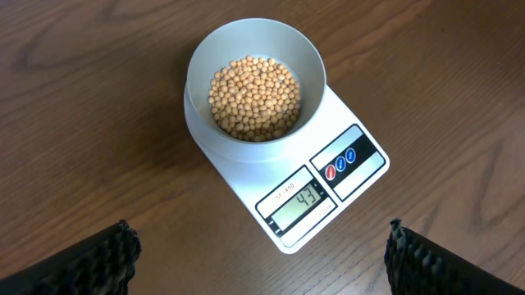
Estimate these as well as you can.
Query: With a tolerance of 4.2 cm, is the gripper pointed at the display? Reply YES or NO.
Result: NO
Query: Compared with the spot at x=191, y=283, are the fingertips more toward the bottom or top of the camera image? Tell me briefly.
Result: The fingertips are nearer the top of the camera image than the spot at x=191, y=283.
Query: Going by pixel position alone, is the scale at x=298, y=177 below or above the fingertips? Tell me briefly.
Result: In the photo, the scale at x=298, y=177 is above the fingertips.
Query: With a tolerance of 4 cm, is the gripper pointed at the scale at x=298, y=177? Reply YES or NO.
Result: NO
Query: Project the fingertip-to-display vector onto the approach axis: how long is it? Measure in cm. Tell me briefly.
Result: That'd be 15.1 cm.
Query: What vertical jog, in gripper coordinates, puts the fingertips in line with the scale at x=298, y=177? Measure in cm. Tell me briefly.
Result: Move 7.5 cm down.
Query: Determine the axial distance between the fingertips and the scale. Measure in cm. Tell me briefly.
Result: The scale: 16.2 cm.
